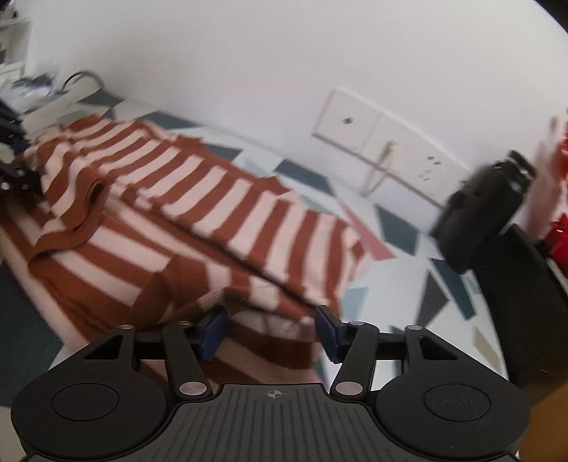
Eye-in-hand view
**How far off is the point at (324, 246) from whoever took this picture? No need to be exact.**
10 in

**How far off is the black bottle near (479, 210) from whoever took this picture? No need to be exact.**
14 in

**How far off is the point at (316, 176) from whoever took this picture? No need to be exact.**
18 in

